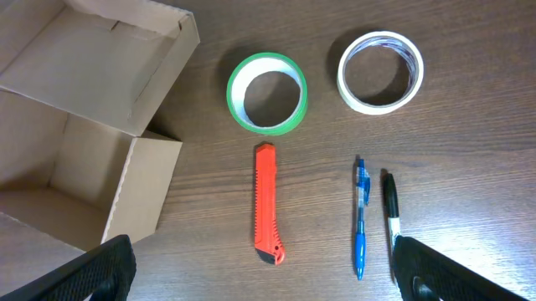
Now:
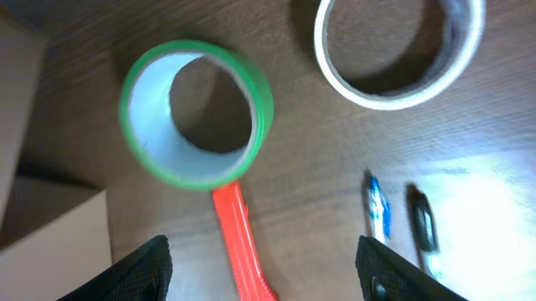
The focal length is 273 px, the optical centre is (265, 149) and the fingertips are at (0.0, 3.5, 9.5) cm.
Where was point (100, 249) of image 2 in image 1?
[161, 183]
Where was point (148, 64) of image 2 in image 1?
[252, 60]
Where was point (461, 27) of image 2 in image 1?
[414, 77]
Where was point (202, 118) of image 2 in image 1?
[262, 105]
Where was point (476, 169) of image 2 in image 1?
[424, 164]
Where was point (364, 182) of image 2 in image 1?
[355, 162]
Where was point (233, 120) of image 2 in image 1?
[280, 110]
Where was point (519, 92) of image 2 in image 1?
[446, 120]
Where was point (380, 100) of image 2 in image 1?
[369, 105]
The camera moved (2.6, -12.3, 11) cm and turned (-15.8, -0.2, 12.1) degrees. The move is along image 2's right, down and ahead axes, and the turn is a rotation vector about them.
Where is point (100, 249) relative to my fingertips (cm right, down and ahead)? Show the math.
In image 1: (161, 183)
Lens distortion: small
With the camera's turn undone = (161, 183) rotated by (15.8, 0.2, -12.1) degrees = (164, 129)
Parallax in y = 129 - 249 = -120 px
Pixels from centre = 129 - 149 = -20 px
Depth = (focal length × move down - pixels from centre × move ahead) / parallax = (273 × (-12.3) - (-20) × 11) / (-120) = (-3357.9 - (-220)) / (-120) = -3137.9 / (-120) = 26.1 cm
Right of the camera ≈ -16.0 cm
Down from the camera ≈ 9.7 cm
Offset = (right, down, depth) - fingertips = (-16.0, 9.7, 26.1) - (0.0, 3.5, 9.5) = (-16.0, 6.2, 16.6) cm
Is that point where the fingertips would close? no
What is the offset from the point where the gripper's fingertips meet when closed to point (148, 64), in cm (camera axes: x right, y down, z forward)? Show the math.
In image 1: (252, 60)
Lens distortion: small
With the camera's turn undone = (252, 60) rotated by (15.8, 0.2, -12.1) degrees = (221, -28)
Parallax in y = -28 - 64 = -92 px
Pixels from centre = -28 - 149 = -177 px
Depth = (focal length × move down - pixels from centre × move ahead) / parallax = (273 × (-12.3) - (-177) × 11) / (-92) = (-3357.9 - (-1947)) / (-92) = -1410.9 / (-92) = 15.3 cm
Right of the camera = (x - centre x) × depth / focal length = (148 - 265) × 15.3 / 273 = -6.6 cm
Down from the camera = (y - centre y) × depth / focal length = (64 - 149) × 15.3 / 273 = -4.8 cm
Offset = (right, down, depth) - fingertips = (-6.6, -4.8, 15.3) - (0.0, 3.5, 9.5) = (-6.6, -8.3, 5.8) cm
Is that point where the fingertips would close? no
